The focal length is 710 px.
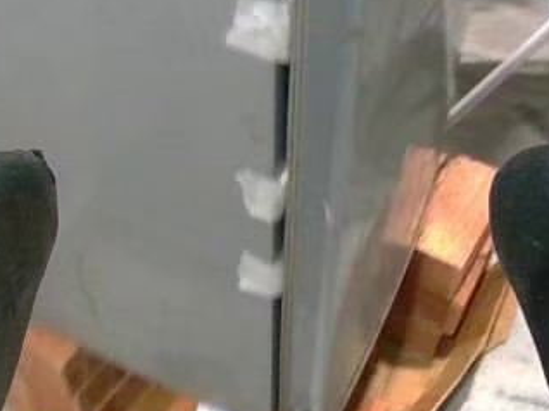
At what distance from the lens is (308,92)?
0.396 m

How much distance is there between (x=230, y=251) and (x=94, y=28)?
0.613 feet

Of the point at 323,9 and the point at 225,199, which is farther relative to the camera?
the point at 225,199

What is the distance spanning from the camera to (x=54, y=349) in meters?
0.804

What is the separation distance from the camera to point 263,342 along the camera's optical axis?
0.582 meters

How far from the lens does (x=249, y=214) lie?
478mm

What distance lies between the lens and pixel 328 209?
45.7cm

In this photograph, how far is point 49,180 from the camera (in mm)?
101

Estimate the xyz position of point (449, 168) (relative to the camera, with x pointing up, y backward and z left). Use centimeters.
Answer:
(5.2, -97.5, -23.9)

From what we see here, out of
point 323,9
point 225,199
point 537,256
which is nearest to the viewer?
point 537,256

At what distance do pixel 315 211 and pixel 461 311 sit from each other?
1.776 feet

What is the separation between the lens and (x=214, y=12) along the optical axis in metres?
0.381

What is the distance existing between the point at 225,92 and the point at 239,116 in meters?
0.017

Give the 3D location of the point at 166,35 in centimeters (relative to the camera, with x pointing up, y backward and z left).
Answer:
(10.2, -41.0, 6.5)

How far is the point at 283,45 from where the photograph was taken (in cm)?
37.5

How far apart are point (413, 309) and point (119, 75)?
24.33 inches

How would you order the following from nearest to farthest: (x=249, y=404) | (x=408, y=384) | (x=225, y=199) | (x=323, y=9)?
(x=323, y=9), (x=225, y=199), (x=249, y=404), (x=408, y=384)

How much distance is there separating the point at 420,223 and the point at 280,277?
1.331 ft

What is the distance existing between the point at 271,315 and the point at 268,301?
1.7 cm

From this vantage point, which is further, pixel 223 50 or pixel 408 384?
pixel 408 384

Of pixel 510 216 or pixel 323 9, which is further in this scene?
pixel 323 9

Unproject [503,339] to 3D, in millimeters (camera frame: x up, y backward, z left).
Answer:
(-186, -1020, -319)

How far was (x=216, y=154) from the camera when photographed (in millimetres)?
457
